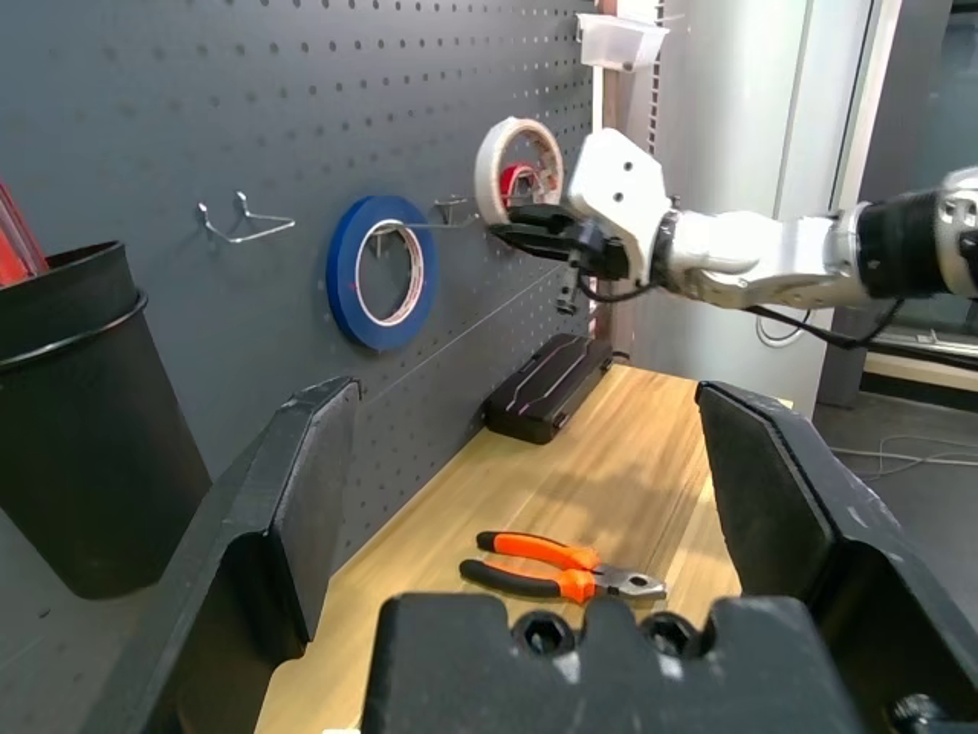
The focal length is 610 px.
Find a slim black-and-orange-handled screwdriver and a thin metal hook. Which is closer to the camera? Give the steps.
Slim black-and-orange-handled screwdriver: pixel (582, 577), depth ≈ 44.7 cm
Thin metal hook: pixel (249, 214), depth ≈ 35.8 cm
Depths: 35.8 < 44.7
Closer: thin metal hook
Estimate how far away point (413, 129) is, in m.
0.472
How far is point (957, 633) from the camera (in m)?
0.064
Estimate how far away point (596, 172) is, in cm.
37.6
